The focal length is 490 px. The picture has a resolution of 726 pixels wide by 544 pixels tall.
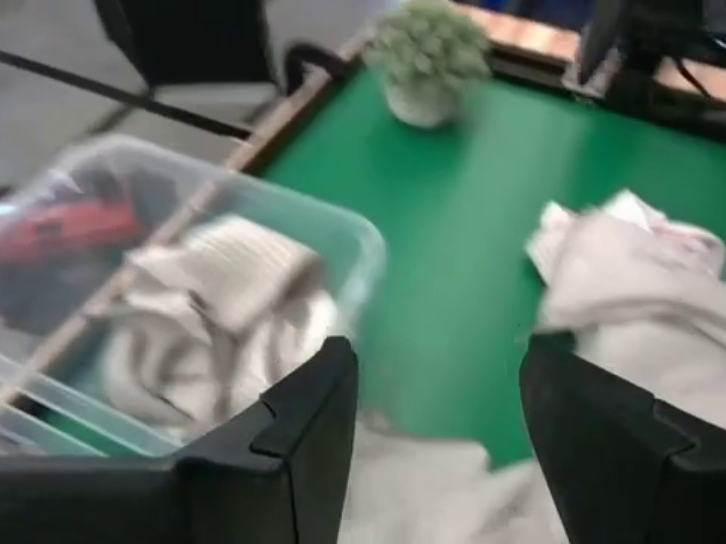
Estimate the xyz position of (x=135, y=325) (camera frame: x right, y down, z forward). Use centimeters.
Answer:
(-14.8, 3.5, 32.7)

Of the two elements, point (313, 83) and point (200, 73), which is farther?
point (200, 73)

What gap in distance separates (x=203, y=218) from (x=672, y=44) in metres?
0.578

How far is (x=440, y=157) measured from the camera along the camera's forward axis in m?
0.601

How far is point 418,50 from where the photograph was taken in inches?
21.41

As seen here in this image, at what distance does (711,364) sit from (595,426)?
0.353 meters

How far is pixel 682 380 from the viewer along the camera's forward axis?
0.345 m

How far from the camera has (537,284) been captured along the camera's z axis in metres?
0.484

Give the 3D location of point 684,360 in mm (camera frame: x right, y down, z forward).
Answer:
(239, 66, 348)

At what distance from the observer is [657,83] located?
0.650 meters

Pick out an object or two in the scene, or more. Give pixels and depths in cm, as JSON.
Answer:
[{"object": "green spiky ball", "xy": [428, 52], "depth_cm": 54.2}]

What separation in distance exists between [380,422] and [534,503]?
0.131 meters

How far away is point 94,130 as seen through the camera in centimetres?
196.7

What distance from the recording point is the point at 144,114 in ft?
6.652

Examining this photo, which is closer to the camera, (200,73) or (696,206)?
(696,206)

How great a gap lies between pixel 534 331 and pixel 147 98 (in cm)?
209.5

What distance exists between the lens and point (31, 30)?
239.6 centimetres
